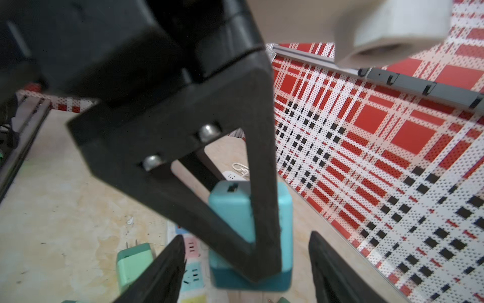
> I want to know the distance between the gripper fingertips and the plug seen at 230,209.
Distance from the claw tips to the plug seen at 230,209 is estimated at 3.5 cm.
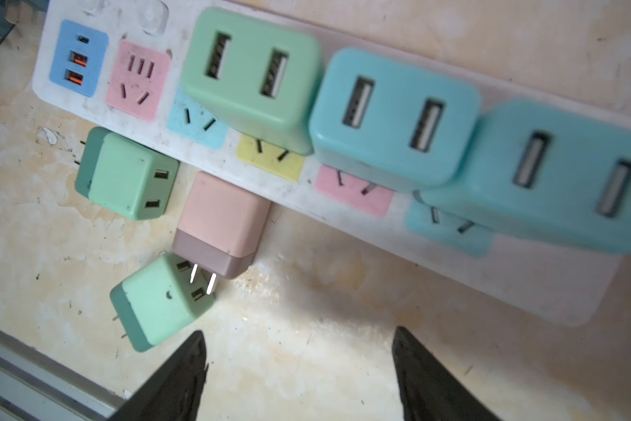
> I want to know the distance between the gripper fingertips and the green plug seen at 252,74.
Distance from the claw tips to the green plug seen at 252,74 is estimated at 9.1 cm.
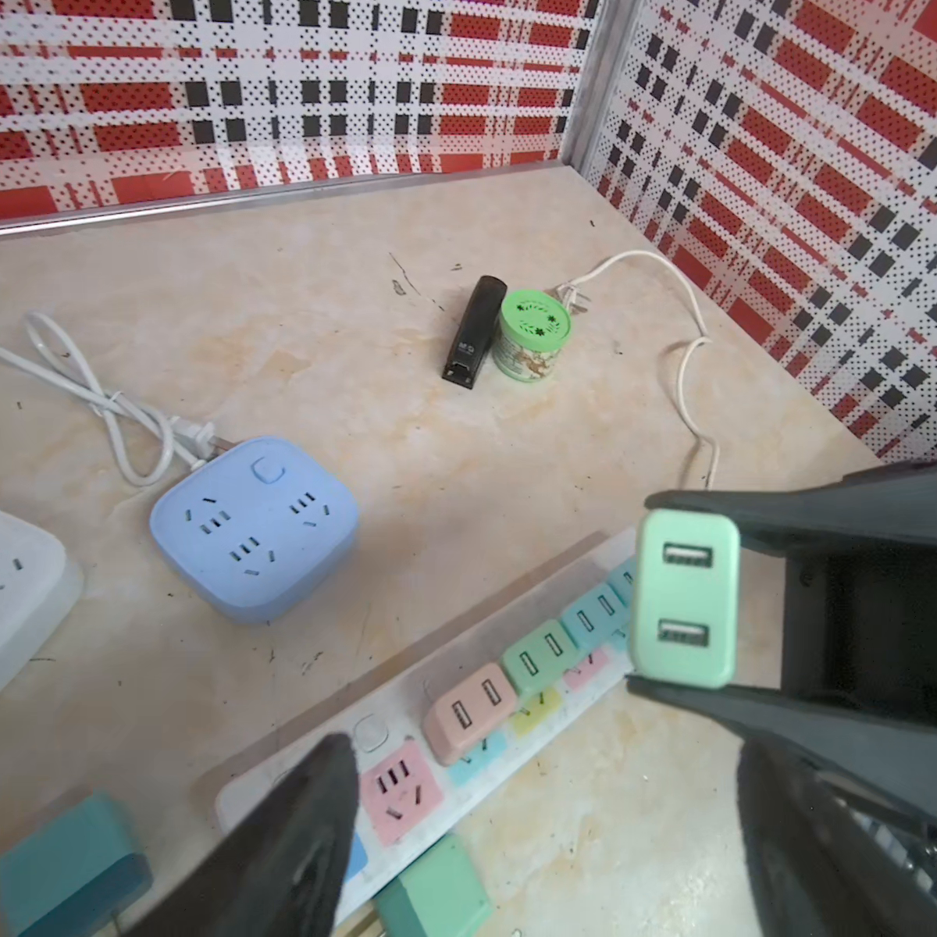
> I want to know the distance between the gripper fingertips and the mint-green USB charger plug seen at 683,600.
Distance from the claw tips to the mint-green USB charger plug seen at 683,600 is estimated at 5.4 cm.
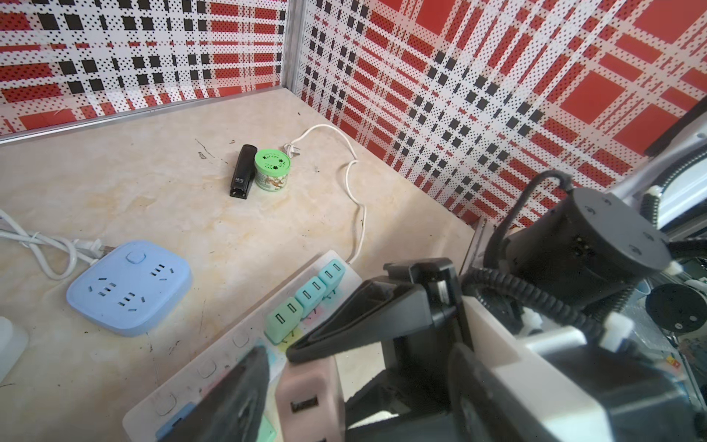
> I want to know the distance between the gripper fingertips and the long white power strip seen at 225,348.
Distance from the claw tips to the long white power strip seen at 225,348 is estimated at 27.3 cm.
